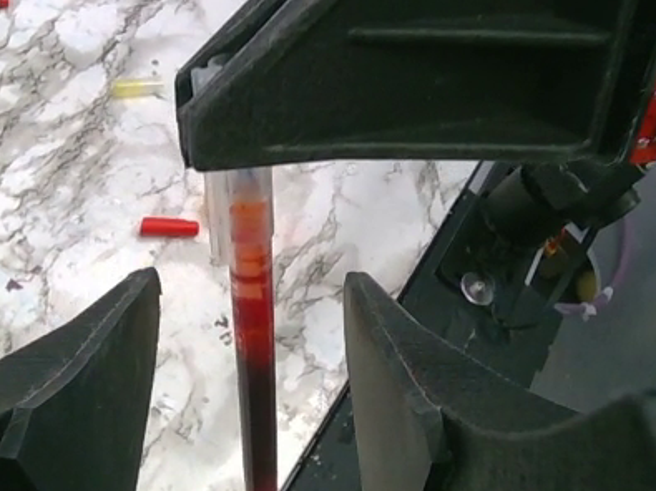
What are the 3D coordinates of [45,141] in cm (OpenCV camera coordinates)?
(-20.2, -7.4, 44.8)

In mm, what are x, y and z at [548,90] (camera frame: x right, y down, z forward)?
(44, -31, 133)

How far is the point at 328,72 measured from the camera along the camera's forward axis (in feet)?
0.386

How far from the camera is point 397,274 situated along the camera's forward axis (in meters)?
0.527

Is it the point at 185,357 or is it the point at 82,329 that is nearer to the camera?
the point at 82,329

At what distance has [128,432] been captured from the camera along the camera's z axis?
116 mm

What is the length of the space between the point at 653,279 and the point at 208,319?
450mm

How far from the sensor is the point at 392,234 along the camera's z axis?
54.5 centimetres

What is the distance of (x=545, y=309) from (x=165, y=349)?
32.5 centimetres

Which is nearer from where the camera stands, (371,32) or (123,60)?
(371,32)

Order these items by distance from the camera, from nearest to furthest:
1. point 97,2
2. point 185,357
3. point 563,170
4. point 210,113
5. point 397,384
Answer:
point 397,384
point 210,113
point 185,357
point 563,170
point 97,2

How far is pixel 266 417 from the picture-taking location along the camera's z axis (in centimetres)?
17.1

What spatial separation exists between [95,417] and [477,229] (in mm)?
509

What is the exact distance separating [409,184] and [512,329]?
148 millimetres

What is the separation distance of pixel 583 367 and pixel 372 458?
504 millimetres

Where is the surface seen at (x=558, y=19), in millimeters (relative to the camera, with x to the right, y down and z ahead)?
(44, -44, 125)

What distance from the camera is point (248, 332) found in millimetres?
155

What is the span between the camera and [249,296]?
0.488 feet

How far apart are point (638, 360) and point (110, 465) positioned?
0.578 m

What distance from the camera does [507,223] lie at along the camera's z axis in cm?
56.5

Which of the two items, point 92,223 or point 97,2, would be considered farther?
point 97,2

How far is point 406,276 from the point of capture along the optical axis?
0.530 metres

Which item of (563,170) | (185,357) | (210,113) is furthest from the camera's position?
(563,170)
